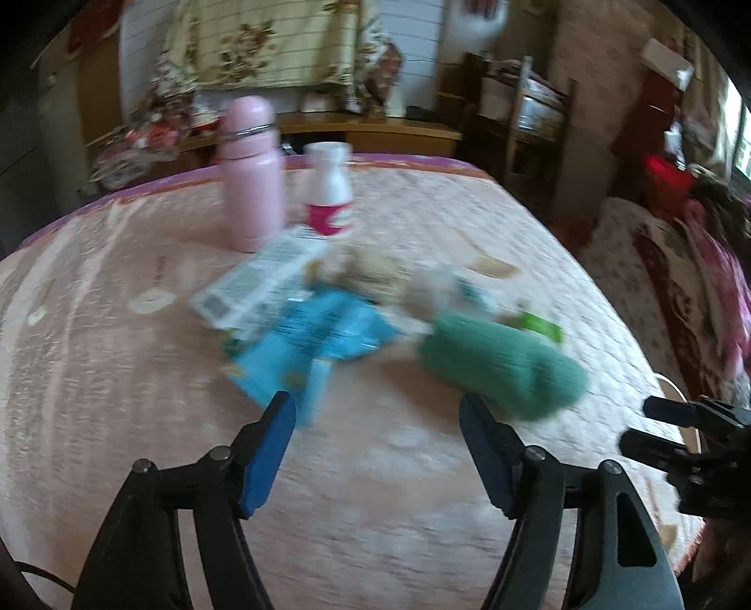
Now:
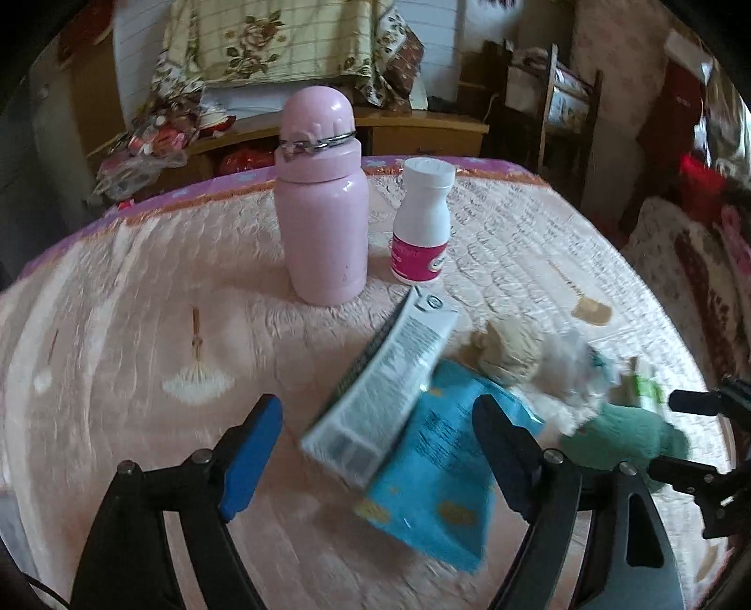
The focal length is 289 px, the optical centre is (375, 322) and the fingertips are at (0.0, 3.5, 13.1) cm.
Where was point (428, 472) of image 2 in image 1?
[280, 346]
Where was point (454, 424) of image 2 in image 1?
[317, 321]
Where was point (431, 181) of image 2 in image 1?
[325, 155]
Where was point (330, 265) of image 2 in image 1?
[252, 219]
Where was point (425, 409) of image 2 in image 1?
[293, 308]
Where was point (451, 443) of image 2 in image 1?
[310, 332]
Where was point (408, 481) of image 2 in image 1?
[266, 352]
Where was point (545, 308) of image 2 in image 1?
[439, 260]
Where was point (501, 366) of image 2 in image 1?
[358, 280]
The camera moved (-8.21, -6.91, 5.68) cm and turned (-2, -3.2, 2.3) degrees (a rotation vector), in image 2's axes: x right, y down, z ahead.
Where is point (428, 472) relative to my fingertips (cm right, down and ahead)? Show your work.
Same point in image 1: (280, 346)
Lens distortion: too large to triangulate
Estimated depth ≈ 14.3 cm
Right of the camera ≈ 3.0 cm
Down from the camera ≈ 8.4 cm
Offset = (right, down, depth) − fingertips = (3.0, 8.4, 14.3) − (0.0, 3.5, 13.1) = (3.0, 4.9, 1.2) cm
Between the fingers? no
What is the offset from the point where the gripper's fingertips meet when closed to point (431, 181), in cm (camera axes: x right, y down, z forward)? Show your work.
Same point in image 1: (325, 155)
Lens distortion: too large to triangulate
Estimated depth ≈ 18.7 cm
Right of the camera ≈ 4.1 cm
Down from the camera ≈ -10.1 cm
Offset = (right, down, depth) − fingertips = (4.1, -10.1, 18.7) − (0.0, 3.5, 13.1) = (4.1, -13.6, 5.6) cm
Between the fingers? no
